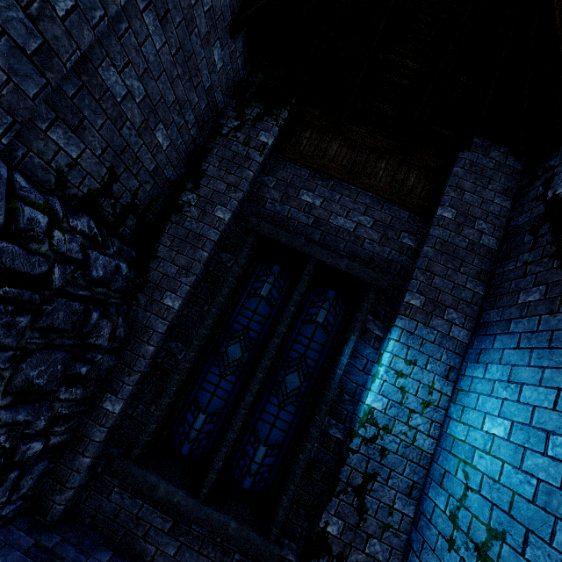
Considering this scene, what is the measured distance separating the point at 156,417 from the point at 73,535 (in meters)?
1.50

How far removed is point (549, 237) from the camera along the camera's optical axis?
341 centimetres

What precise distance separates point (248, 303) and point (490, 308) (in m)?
3.49

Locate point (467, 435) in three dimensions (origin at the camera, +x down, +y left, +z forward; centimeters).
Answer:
(179, -216, 326)

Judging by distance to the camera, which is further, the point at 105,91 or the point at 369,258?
the point at 369,258

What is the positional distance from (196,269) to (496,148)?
513 cm

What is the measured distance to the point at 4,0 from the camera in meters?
1.67

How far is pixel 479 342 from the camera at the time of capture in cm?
377

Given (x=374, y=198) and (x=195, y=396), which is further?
(x=374, y=198)

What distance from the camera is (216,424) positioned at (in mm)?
4141

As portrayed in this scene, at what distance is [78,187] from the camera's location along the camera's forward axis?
9.71 ft

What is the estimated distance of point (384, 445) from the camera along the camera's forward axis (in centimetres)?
350

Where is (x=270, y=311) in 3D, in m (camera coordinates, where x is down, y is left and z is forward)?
(0.49, 0.18, 4.55)

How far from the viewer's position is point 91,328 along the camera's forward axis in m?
3.33

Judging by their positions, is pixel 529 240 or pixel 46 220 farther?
pixel 529 240

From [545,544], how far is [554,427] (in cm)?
85

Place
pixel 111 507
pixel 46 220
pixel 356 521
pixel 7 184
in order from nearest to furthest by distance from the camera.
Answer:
pixel 7 184 < pixel 46 220 < pixel 356 521 < pixel 111 507

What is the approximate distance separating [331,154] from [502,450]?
453cm

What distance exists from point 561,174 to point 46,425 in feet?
23.1

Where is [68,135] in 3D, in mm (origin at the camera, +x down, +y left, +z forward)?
(-1364, 1990, 2637)

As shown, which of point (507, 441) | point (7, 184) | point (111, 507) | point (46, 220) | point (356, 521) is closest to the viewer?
point (7, 184)

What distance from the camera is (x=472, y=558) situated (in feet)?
8.37

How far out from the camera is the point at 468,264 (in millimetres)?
4074
